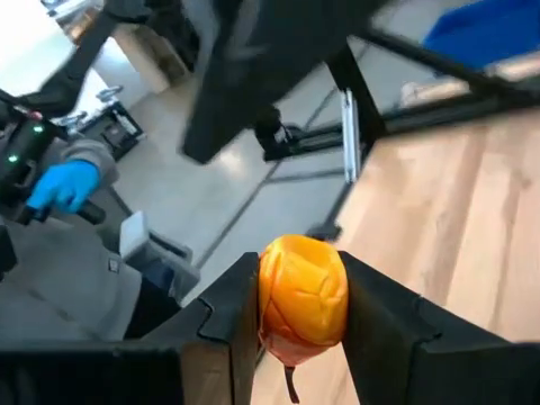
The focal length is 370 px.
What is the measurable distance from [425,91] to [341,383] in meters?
0.54

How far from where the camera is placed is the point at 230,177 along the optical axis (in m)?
3.22

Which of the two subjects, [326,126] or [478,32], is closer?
[326,126]

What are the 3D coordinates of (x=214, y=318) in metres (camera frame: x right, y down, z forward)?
(-0.010, 0.021, 0.065)

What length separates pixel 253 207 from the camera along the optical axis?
8.321ft

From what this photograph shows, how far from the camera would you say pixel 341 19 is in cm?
8.4

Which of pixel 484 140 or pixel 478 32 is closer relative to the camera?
pixel 484 140

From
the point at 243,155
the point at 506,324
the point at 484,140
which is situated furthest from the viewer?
the point at 243,155

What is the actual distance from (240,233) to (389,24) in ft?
9.28

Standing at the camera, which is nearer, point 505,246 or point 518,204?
point 505,246

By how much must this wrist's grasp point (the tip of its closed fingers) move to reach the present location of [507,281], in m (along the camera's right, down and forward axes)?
(0.215, 0.055, 0.235)

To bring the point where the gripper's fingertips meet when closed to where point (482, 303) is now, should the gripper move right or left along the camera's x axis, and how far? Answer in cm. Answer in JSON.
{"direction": "right", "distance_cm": 19.0}

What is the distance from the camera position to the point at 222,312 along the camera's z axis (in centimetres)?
6.7

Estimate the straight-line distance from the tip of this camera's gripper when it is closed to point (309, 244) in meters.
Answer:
0.01

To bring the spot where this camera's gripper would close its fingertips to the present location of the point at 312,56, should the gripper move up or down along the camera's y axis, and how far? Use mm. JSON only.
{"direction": "up", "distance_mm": 52}

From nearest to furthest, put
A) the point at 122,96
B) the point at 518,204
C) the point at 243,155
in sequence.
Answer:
the point at 518,204 → the point at 243,155 → the point at 122,96

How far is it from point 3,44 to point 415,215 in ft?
14.21

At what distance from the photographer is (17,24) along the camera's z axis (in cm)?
343.7

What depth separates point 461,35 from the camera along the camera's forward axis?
1843 mm

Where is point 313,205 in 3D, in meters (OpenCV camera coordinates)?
(0.252, 0.017, 2.160)

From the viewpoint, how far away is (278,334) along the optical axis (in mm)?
89

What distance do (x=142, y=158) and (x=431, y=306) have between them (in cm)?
565.4

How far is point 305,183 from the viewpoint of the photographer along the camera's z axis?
2.40 meters

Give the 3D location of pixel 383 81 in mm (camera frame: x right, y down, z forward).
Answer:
(912, -980, 2977)

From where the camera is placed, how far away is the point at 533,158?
0.44 m

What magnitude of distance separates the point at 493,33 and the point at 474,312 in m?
1.90

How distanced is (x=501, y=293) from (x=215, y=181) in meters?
3.06
